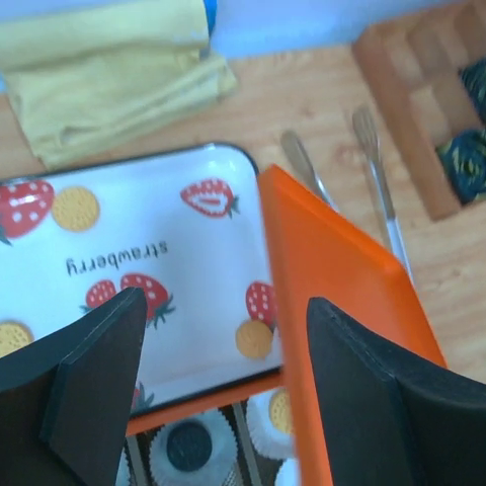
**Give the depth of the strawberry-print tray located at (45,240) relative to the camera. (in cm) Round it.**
About 46 cm.

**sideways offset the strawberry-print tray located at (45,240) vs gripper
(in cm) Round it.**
Roughly 19 cm to the left for the strawberry-print tray located at (45,240).

